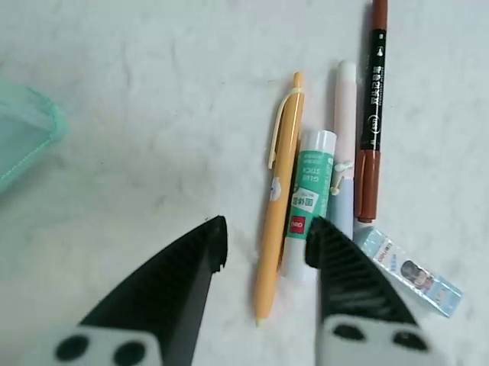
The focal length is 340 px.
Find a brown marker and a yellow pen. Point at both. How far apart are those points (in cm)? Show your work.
Brown marker: at (367, 168), depth ≈ 22.6 cm
Yellow pen: at (289, 114), depth ≈ 22.0 cm
Gap across the image ≈ 6.2 cm
Depth gap = 22.6 − 22.0 = 0.6 cm
Total distance = √(gap across the image² + depth gap²) = √(6.2² + 0.6²) = 6.2 cm
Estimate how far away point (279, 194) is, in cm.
21.3
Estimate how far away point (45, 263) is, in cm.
19.7
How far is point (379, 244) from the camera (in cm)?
21.4
